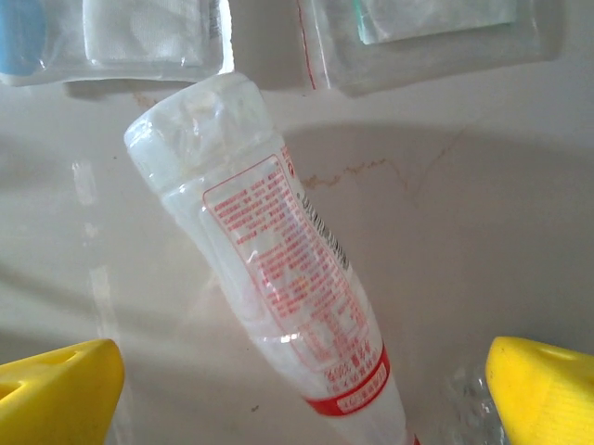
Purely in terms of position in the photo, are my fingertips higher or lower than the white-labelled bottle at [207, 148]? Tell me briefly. In the photo, the fingertips appear lower than the white-labelled bottle at [207, 148].
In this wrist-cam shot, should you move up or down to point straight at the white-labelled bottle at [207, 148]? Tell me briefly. Up from the camera's view.
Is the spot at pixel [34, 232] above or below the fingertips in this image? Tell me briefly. The spot at pixel [34, 232] appears above the fingertips in the image.
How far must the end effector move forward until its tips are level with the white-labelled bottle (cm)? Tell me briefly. 4.6cm from the fingertips.
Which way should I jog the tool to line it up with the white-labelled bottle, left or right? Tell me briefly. For the white-labelled bottle, it's left.
